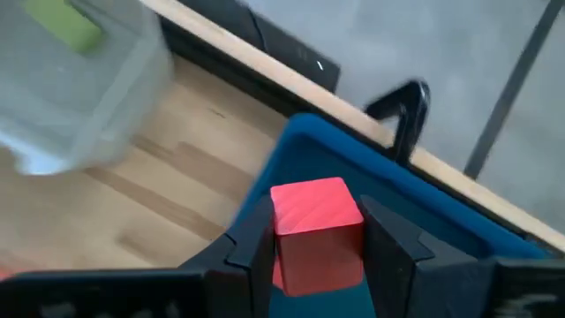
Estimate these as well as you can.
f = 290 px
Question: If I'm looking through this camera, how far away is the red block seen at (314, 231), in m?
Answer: approximately 0.089 m

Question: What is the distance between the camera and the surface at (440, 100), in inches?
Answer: approximately 48.8 in

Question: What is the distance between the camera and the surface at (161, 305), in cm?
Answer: approximately 3.6 cm

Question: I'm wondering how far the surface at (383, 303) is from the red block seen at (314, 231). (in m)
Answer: approximately 0.027 m

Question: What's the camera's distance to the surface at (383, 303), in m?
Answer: approximately 0.077 m

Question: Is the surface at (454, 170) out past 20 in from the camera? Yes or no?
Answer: no

